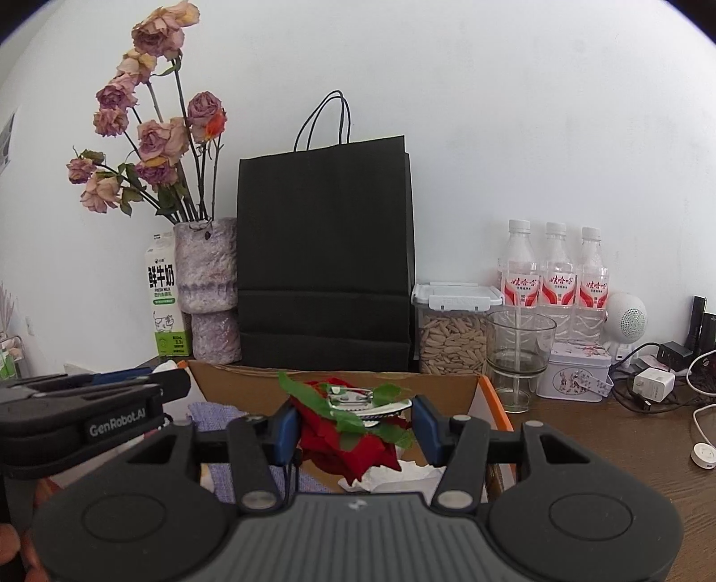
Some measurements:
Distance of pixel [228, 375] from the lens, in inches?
13.7 inches.
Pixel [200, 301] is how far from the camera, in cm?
48.3 centimeters.
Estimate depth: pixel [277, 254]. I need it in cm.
45.1 centimeters.
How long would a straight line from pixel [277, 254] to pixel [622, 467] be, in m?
0.499 meters.
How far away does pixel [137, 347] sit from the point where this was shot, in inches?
28.7 inches.
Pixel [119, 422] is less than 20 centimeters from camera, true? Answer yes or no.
Yes.
